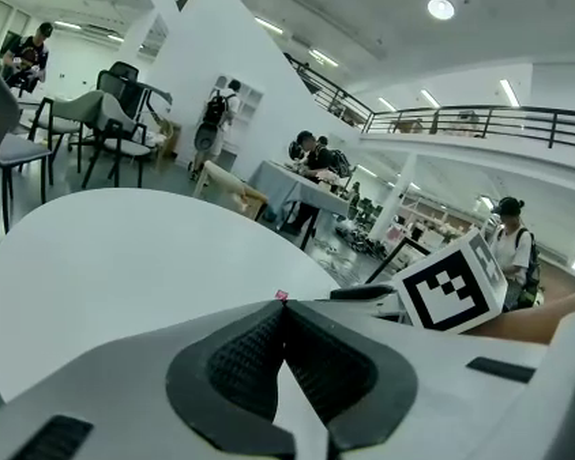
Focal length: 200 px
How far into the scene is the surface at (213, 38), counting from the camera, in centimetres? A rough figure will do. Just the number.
292
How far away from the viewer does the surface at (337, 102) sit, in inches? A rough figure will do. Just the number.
231
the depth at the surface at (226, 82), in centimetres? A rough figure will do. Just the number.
331
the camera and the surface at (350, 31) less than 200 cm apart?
no
